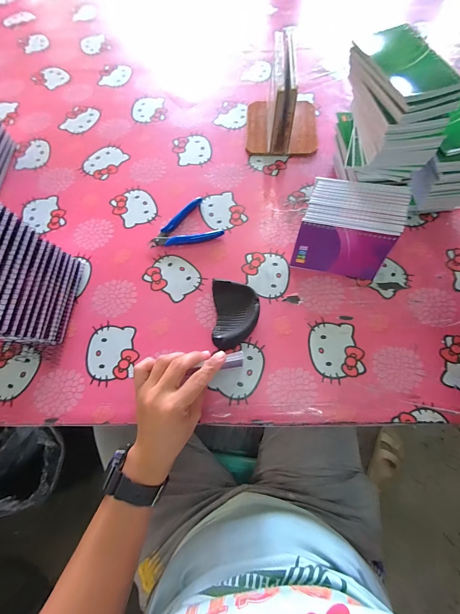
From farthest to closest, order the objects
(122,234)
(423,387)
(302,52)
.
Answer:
1. (302,52)
2. (122,234)
3. (423,387)

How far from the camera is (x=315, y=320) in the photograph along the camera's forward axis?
1.327ft

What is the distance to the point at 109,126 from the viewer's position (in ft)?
1.853

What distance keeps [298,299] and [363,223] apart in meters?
0.136

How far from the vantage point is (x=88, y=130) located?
1.846 feet

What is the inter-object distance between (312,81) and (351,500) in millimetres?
800

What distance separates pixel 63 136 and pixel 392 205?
627 mm

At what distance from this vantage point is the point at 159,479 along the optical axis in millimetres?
288

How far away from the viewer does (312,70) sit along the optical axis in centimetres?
60.6

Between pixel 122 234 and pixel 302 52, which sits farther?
pixel 302 52

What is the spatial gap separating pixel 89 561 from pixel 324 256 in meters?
0.459

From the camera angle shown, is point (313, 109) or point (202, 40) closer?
point (313, 109)

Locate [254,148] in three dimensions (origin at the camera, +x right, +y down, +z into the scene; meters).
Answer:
(0.047, -0.303, 0.520)

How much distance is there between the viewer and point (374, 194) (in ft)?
1.290

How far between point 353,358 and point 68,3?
3.809 ft

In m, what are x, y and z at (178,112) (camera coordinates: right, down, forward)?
(-0.107, -0.408, 0.573)

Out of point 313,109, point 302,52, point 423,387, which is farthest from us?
point 302,52

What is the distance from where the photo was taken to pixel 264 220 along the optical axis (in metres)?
0.469

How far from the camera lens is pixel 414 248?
1.427ft

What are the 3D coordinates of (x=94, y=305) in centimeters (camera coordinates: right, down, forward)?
(-21.0, -0.2, 42.1)

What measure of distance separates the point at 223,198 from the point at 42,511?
1.372 meters

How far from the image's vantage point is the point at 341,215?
38.0 centimetres
